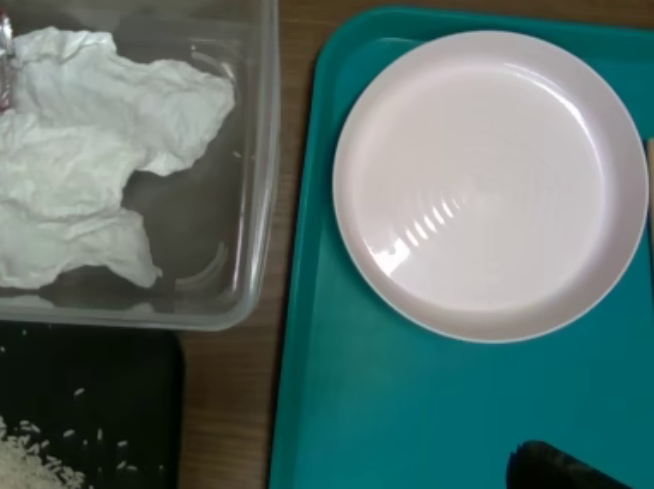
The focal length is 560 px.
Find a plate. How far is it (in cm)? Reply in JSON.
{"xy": [492, 161], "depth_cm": 34.8}
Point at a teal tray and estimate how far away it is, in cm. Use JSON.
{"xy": [411, 407], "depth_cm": 34.7}
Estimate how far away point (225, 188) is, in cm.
35.0
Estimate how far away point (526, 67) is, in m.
0.338
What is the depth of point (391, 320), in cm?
34.8
